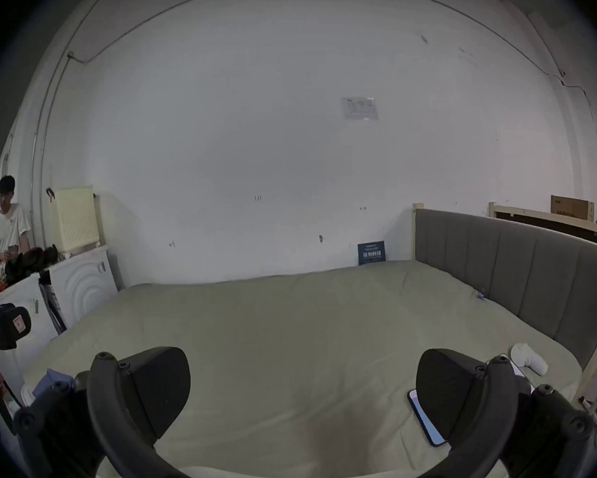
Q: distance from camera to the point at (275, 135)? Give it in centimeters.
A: 109.2 cm
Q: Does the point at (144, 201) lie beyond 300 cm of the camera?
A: No
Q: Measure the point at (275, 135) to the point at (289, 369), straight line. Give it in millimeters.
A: 1141 mm
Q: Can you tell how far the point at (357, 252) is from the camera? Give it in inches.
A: 47.6 in
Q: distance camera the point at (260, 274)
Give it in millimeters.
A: 1221 mm
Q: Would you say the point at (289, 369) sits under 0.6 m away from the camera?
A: Yes
